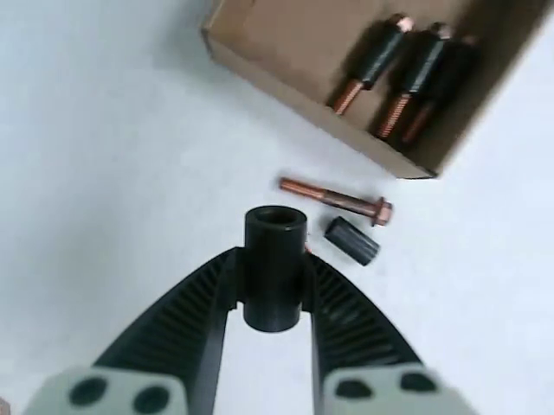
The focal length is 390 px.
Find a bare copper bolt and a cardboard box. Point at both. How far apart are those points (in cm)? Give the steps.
Bare copper bolt: at (333, 197), depth: about 25.1 cm
Cardboard box: at (286, 35), depth: about 25.0 cm
Difference in the image plane: about 10.8 cm
Depth difference = 25.1 - 25.0 = 0.1 cm
Straight-line distance = sqrt(difference in the image plane^2 + depth difference^2) = sqrt(10.8^2 + 0.1^2) = 10.8 cm
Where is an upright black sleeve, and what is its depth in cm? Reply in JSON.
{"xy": [274, 290], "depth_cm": 11.9}
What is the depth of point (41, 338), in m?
0.257
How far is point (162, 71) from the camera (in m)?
0.250
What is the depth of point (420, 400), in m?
0.069
